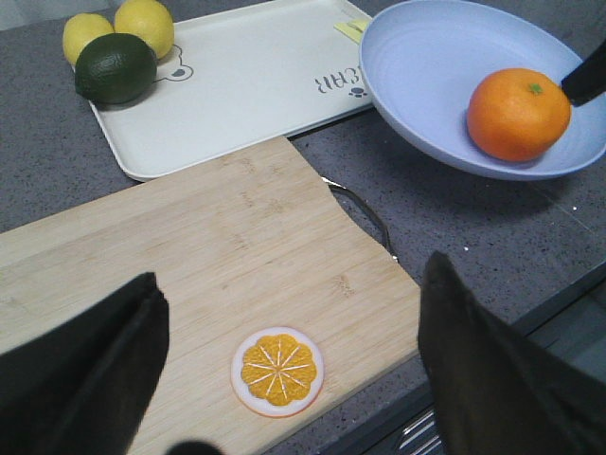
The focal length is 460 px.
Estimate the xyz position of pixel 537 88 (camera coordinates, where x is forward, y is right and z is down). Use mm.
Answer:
(359, 179, -90)

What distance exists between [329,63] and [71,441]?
1.776 ft

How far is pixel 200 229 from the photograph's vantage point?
375mm

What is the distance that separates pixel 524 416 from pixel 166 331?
0.08m

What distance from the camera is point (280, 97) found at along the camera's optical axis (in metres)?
0.52

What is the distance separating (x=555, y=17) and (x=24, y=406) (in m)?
0.77

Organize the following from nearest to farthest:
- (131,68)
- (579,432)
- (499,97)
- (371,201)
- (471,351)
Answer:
(579,432), (471,351), (499,97), (371,201), (131,68)

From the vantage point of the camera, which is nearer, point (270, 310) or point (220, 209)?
point (270, 310)

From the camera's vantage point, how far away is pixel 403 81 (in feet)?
1.36

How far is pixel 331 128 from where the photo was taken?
48.7cm

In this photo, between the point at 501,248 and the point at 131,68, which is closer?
the point at 501,248

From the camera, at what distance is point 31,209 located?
404 mm

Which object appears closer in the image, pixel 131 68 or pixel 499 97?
pixel 499 97

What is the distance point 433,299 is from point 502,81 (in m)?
0.32

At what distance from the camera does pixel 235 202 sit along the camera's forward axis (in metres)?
0.40

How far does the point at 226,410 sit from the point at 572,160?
0.33 m

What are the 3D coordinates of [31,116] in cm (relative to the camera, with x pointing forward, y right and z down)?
(49.4, -28.7, -9.5)

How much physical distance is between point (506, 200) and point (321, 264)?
7.34 inches

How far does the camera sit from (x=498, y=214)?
1.336 ft

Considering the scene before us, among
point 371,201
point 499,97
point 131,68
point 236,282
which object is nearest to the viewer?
point 236,282

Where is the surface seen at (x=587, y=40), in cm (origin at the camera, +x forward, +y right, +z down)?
(61.7, 37.5, -21.9)

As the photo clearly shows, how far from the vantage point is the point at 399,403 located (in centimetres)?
30.6

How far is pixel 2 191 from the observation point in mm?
419
